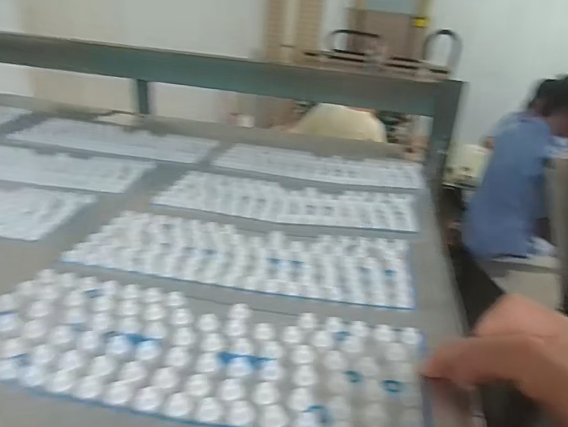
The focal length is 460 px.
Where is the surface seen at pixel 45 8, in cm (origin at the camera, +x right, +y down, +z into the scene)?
(-119.6, -102.7, 238.9)

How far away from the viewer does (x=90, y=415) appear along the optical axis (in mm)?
223

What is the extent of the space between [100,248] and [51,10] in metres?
2.509

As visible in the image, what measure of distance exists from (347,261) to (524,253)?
159.8 centimetres

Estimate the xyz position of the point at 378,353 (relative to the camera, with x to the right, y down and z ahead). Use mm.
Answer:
(58, 85, 273)

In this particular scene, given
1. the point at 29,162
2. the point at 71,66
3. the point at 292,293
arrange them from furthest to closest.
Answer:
the point at 71,66 → the point at 29,162 → the point at 292,293

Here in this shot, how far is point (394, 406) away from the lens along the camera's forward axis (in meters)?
0.231

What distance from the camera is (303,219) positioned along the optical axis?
0.463m

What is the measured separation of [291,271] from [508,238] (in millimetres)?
1661

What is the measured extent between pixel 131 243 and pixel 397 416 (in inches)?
10.58

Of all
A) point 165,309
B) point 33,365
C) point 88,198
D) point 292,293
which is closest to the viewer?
point 33,365

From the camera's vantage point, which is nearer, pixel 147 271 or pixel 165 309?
pixel 165 309

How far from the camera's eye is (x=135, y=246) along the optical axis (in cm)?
39.5

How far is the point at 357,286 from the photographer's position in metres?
0.349

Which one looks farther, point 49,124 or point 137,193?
point 49,124

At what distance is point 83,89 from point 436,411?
1737mm

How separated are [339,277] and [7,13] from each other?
162.1cm

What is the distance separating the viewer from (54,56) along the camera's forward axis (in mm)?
1085

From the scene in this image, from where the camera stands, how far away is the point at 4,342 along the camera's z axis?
269 millimetres

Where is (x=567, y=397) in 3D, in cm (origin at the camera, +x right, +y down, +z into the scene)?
(12.2, 7.9, 19.0)

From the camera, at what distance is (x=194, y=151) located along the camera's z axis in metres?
0.655

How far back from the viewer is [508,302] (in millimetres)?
242
